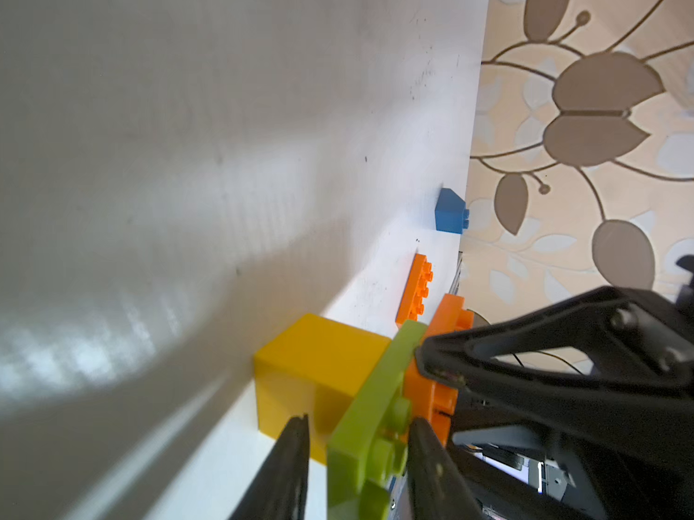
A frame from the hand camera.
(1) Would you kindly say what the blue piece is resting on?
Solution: The white surface
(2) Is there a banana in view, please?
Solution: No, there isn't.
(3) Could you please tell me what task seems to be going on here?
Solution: Handling toy building bricks
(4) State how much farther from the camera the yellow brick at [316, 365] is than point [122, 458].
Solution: 2.8 cm
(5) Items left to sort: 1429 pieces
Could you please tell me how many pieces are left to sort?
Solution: There are 1429 pieces left to sort.
